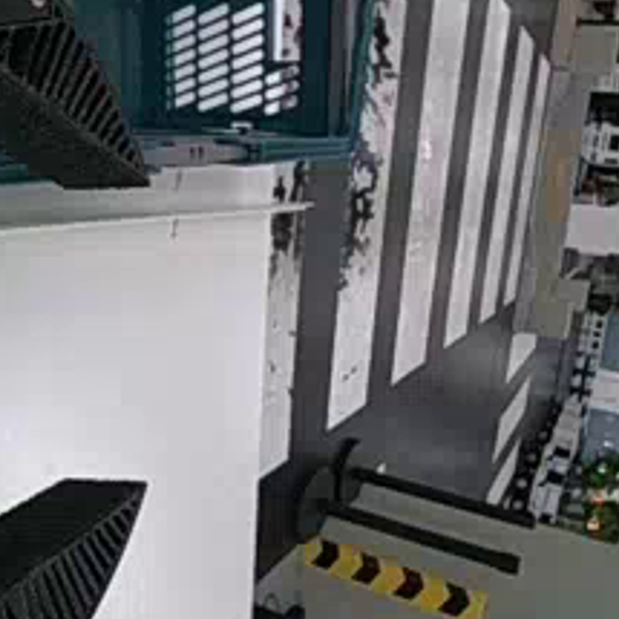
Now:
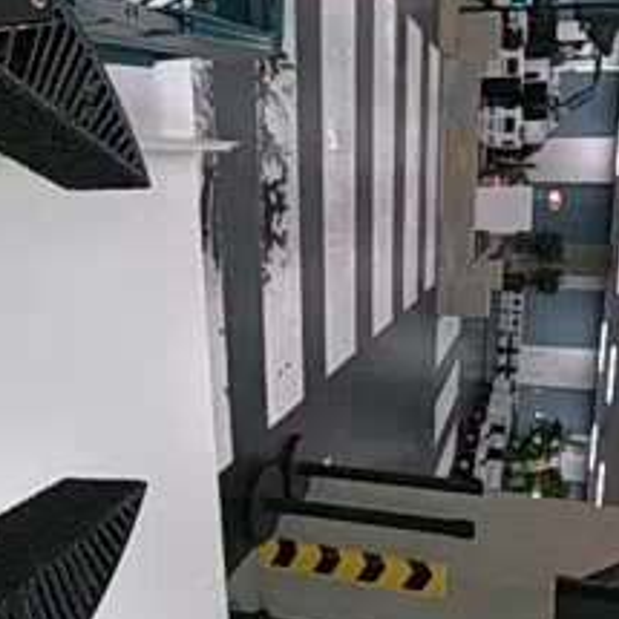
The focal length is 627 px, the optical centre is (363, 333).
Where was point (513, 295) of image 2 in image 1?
[597, 316]
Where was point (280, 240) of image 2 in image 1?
[362, 247]
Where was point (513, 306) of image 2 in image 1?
[595, 328]
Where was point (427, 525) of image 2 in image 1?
[471, 552]
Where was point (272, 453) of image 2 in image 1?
[327, 455]
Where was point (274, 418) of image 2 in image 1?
[334, 421]
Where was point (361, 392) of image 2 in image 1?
[425, 403]
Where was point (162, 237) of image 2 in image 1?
[228, 291]
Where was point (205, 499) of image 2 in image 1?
[242, 538]
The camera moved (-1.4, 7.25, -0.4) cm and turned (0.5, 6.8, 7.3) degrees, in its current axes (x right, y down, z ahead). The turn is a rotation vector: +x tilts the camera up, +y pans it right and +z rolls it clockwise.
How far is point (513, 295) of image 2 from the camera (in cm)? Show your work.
Match in image 1: (597, 316)
Lens distortion: small
With the camera's turn undone = (597, 316) rotated by (-0.5, -6.8, -7.3) degrees = (512, 298)
Shift in y = 298 - 295 = 3 px, too small to triangulate
Estimated depth: about 1400.2 cm
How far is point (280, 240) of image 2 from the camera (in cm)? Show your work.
Match in image 1: (362, 247)
Lens distortion: small
With the camera's turn undone = (362, 247) rotated by (-0.5, -6.8, -7.3) degrees = (277, 257)
Shift in y = 257 - 240 = 17 px
Pixels from centre = 257 - 333 = -76 px
Depth = (focal length * move down - pixels from centre * move ahead) / shift = (627 * 7.25 - (-76) * (-0.4)) / 17 = (4545.75 - 30.4) / 17 = 4515.35 / 17 = 265.6 cm
